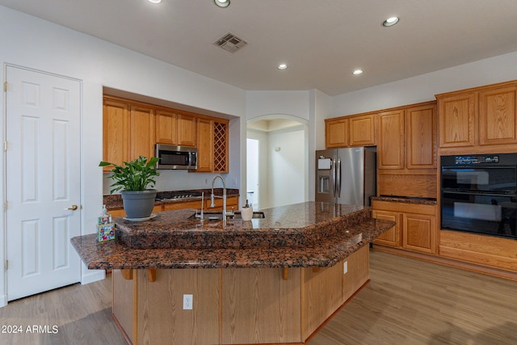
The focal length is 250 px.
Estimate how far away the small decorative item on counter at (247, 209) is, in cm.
207.2
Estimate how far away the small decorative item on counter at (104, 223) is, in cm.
194.8
